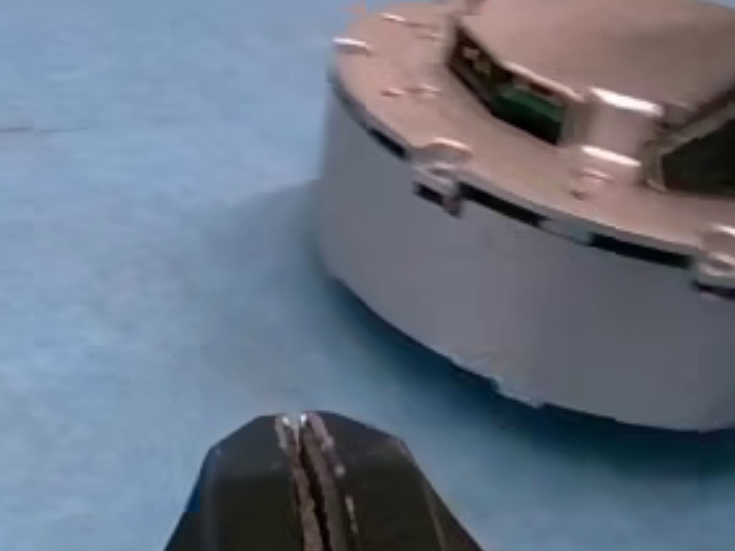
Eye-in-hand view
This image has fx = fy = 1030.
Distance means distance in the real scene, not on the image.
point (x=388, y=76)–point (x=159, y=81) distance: 0.093 meters
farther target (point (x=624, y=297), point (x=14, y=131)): Point (x=14, y=131)
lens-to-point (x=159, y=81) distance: 0.230 meters
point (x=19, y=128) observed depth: 0.198 meters
